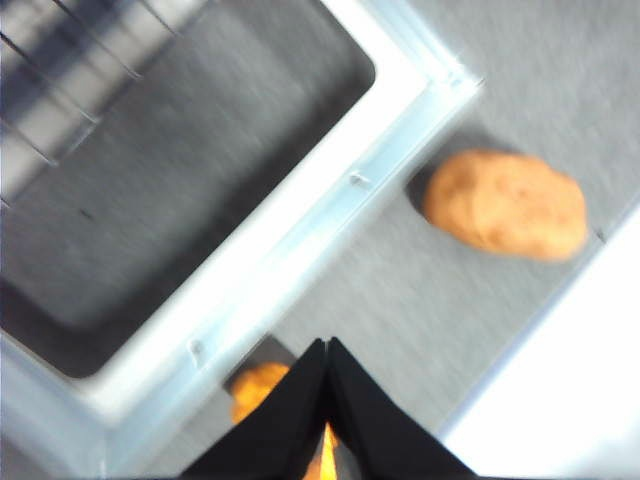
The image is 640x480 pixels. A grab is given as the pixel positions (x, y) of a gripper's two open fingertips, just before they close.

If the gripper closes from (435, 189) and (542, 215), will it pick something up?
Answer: No

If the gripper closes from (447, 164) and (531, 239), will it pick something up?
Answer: No

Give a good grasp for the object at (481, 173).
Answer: [[482, 267], [506, 138]]

